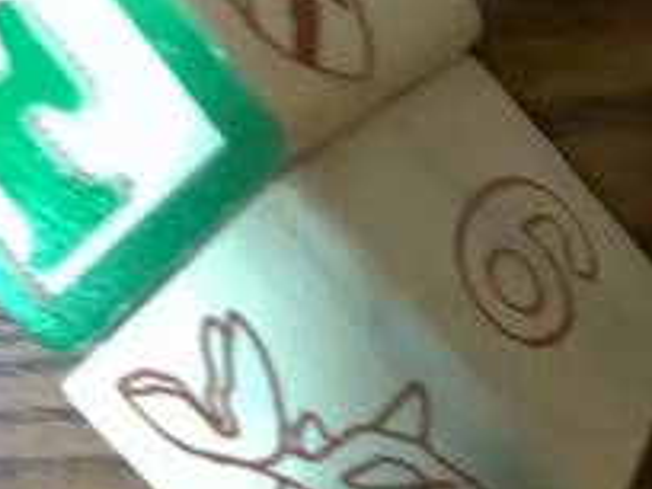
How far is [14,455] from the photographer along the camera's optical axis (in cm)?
14.4

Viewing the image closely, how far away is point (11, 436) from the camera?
143 mm

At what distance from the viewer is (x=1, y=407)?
14.1 cm

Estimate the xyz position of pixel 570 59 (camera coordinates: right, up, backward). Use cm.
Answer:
(2.0, 1.5, -8.4)

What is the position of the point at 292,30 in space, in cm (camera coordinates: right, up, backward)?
(-0.2, 1.3, -6.4)

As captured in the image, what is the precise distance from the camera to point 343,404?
6.4cm

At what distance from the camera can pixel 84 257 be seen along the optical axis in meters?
0.068

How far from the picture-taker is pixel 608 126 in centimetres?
8.5

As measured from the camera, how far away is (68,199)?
0.067m

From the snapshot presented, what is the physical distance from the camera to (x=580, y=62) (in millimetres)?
84

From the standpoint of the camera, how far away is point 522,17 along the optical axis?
0.084m

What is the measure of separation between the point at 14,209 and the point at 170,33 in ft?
0.057

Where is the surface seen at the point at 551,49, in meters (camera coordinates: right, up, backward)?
(0.019, 0.016, -0.084)
